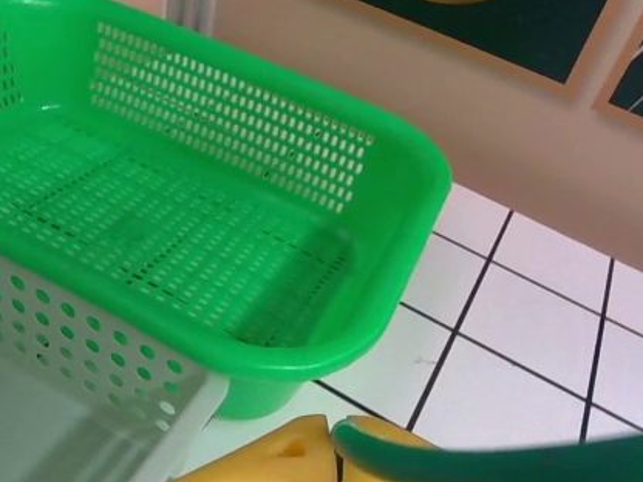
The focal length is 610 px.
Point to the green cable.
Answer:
(612, 448)

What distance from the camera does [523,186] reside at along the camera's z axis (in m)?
0.625

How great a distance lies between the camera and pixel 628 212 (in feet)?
1.934

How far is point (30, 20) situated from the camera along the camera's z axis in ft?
1.557

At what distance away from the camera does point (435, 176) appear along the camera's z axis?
0.405 m

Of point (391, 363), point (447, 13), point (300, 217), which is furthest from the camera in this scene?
point (447, 13)

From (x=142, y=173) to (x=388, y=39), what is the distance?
0.292m

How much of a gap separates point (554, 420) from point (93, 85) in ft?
1.439

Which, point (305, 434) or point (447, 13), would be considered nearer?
point (305, 434)

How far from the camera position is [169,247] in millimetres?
428

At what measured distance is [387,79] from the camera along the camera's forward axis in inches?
25.20

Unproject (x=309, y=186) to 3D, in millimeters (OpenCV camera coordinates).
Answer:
(-9, -43, 482)

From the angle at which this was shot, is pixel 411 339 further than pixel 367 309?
Yes

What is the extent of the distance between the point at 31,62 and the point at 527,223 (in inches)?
17.80

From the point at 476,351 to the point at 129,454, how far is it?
0.779 feet

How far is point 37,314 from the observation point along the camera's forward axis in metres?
0.299

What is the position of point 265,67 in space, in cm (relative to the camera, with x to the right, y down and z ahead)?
(-4.3, -13.2, 46.1)

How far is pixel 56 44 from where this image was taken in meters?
0.492
